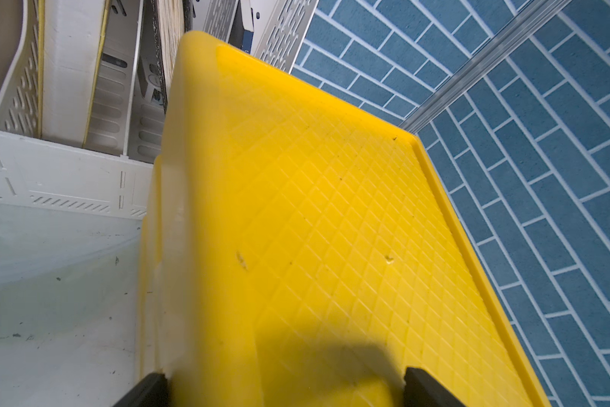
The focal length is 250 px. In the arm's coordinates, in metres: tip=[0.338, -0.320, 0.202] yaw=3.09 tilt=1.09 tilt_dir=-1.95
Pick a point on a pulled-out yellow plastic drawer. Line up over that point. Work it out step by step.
Pulled-out yellow plastic drawer: pixel (313, 281)
Going straight down, the gripper lands at: (283, 374)
Gap right in the image ≈ 0.001 m
Gap up in the image ≈ 0.028 m
Image right, in the arm's axes = (cos(yaw), sin(yaw)) = (cos(3.09), sin(3.09)) = (-0.999, 0.052)
Image up, in the arm's axes = (-sin(yaw), cos(yaw)) = (-0.052, -0.999)
Move = gap right · image right + gap up · image up = 0.001 · (-0.999, 0.052) + 0.028 · (-0.052, -0.999) = (-0.002, -0.028) m
Goal = tip + move = (0.338, -0.320) + (-0.002, -0.028) = (0.336, -0.348) m
Length of the move = √((-0.002)² + (-0.028)²) = 0.028 m
Already lined up (within 0.02 m)? 0.028 ≥ 0.02, so no
